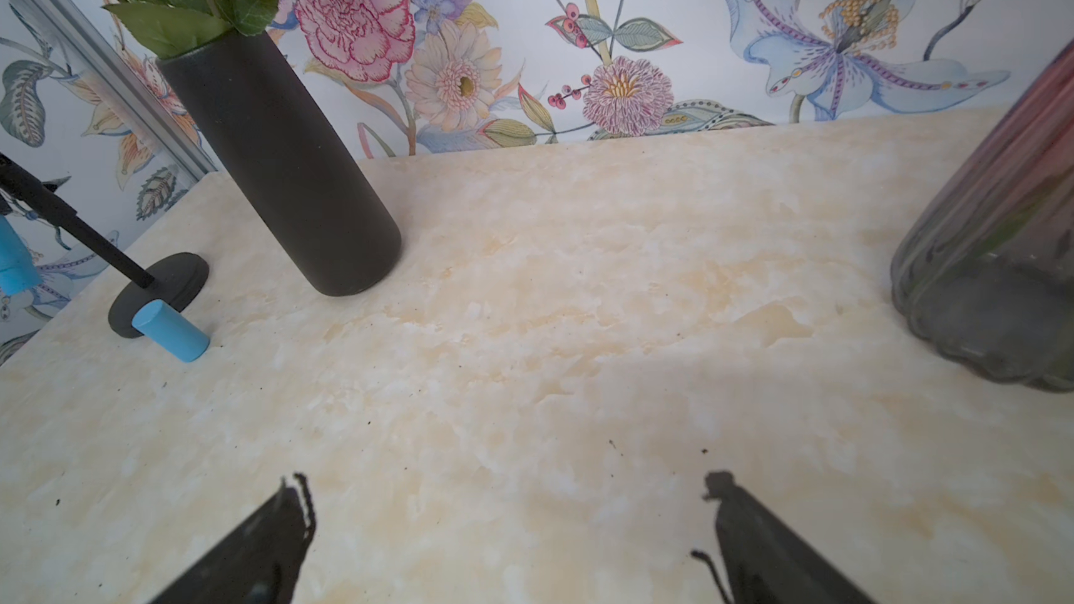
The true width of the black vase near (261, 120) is 3.2 inches.
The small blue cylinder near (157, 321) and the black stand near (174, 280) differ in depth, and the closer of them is the small blue cylinder.
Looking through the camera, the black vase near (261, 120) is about 11.5 inches away.
